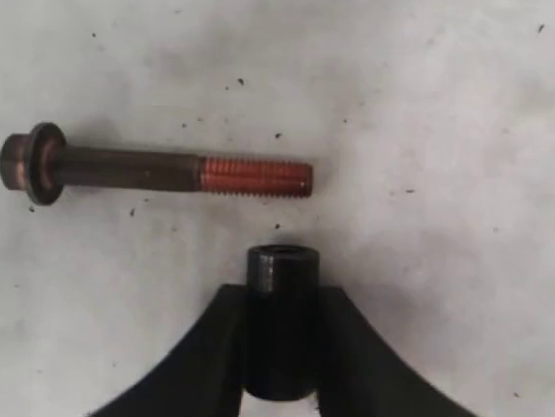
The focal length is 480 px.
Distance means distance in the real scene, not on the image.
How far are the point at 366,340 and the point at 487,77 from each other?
7.4 centimetres

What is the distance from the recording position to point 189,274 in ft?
0.424

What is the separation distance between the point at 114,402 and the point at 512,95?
0.112 metres

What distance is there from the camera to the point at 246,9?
12.2 cm

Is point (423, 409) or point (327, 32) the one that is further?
point (327, 32)

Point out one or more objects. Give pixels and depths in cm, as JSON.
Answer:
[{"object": "loose bolt", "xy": [155, 168], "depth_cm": 11.6}, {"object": "black sleeve", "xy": [283, 334], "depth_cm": 10.9}]

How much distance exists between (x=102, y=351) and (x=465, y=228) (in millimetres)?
102

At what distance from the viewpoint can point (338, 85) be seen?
4.84 inches

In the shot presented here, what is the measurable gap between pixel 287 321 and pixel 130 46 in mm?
81

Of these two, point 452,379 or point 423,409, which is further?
point 452,379

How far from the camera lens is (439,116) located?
12.2 centimetres

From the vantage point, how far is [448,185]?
0.124 meters

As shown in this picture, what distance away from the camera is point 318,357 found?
0.111 m

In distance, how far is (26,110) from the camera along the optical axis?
12.8 centimetres

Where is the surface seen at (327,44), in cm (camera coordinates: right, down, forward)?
(1.3, -4.2, 12.2)

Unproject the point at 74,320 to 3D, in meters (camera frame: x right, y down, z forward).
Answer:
(-0.055, 0.031, 0.132)

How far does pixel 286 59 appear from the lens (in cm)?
12.3
